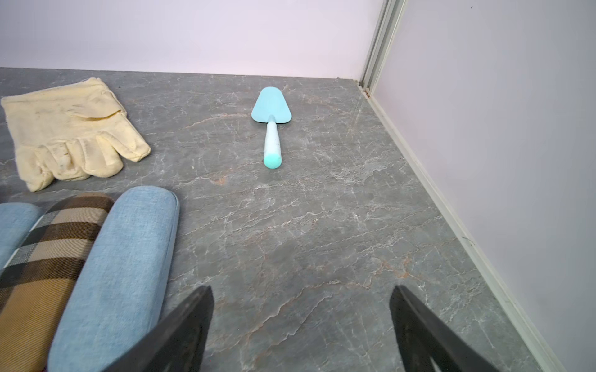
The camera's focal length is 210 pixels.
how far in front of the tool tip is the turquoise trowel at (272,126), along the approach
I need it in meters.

Depth-wise, along the approach, the turquoise trowel at (272,126) lies in front of the fingers by 0.306 meters.

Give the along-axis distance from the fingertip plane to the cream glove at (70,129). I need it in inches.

Moving straight along its axis, the tool tip reaches the level of the cream glove at (70,129) after 10.2 inches.

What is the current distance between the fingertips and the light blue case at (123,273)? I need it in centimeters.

From the fingertips, the distance to the light blue case at (123,273) comes to 18.4 centimeters.

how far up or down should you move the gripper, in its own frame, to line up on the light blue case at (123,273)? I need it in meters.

In the end effector's frame, the vertical correction needed to align with the light blue case at (123,273) is 0.064 meters down.

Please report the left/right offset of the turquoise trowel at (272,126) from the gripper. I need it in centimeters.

The arm's lateral step to align the jaws with the turquoise trowel at (272,126) is 5.0 centimeters to the left.

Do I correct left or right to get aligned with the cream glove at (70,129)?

Measured against the claw, the cream glove at (70,129) lies left.

